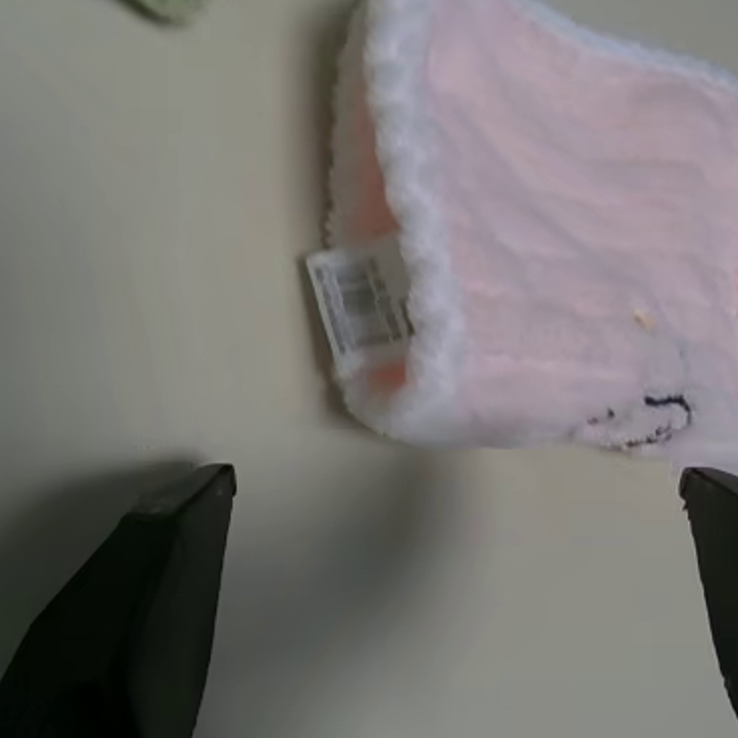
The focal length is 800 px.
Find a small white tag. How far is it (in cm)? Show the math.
Pixel: (359, 299)
Edge pixels: (350, 247), (381, 363)
Apparent size = √((381 - 350)² + (363 - 247)²) = 120 px
Real size ≈ 2.4 cm
Depth = focal length × real size / apparent size = 800 × 2.4 / 120 = 16.0 cm
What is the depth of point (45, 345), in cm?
13.3
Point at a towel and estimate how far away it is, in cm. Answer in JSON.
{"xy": [584, 299], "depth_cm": 18.0}
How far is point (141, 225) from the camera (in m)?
0.147
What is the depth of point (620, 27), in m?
0.256
